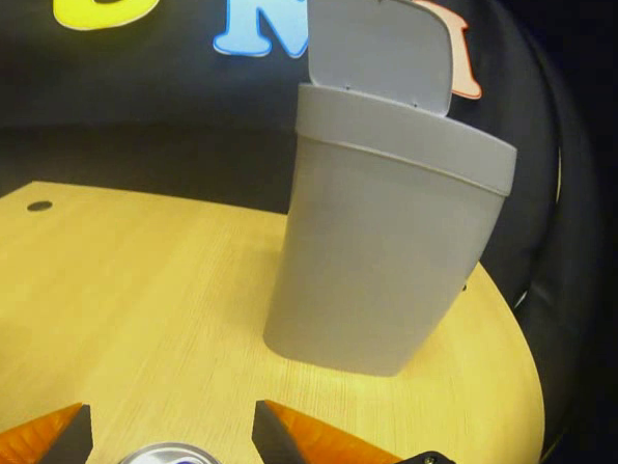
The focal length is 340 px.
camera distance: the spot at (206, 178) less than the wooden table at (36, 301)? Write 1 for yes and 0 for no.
0
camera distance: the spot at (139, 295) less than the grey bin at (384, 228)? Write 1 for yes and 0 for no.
0
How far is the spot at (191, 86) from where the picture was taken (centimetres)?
Estimated at 56.9 cm.
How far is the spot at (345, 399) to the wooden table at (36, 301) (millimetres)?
Roughly 388 mm.
